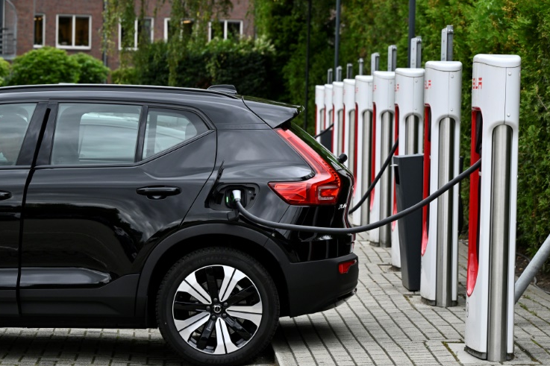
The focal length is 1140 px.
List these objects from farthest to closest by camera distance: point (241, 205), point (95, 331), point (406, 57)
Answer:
point (406, 57) > point (95, 331) > point (241, 205)

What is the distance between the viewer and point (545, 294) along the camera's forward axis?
9.33 m

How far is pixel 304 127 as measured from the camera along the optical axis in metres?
35.3

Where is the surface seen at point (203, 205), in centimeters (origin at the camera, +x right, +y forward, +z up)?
(-42, 675, -13)

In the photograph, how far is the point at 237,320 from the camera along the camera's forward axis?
678 cm

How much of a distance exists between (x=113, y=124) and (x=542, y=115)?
434 centimetres

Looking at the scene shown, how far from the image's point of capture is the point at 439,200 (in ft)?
29.1

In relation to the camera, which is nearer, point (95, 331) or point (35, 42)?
point (95, 331)

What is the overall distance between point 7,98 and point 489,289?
10.4ft

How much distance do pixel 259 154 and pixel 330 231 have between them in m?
0.64

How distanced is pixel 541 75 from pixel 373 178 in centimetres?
448

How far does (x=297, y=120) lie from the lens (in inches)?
1511

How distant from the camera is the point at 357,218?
49.4 ft

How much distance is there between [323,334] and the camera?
25.1 ft

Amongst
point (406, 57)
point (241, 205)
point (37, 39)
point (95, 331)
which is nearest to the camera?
point (241, 205)

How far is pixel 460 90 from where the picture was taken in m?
8.85

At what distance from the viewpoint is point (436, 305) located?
28.8 ft

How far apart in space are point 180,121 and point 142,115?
0.77 feet

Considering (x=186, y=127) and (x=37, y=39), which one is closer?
(x=186, y=127)

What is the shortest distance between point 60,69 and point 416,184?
3146cm

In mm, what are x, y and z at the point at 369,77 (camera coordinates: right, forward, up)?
(1212, 14709, 1366)

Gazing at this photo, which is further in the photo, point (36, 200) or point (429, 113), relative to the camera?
point (429, 113)

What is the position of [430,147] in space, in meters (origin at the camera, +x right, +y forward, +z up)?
(1.23, 8.99, 0.28)
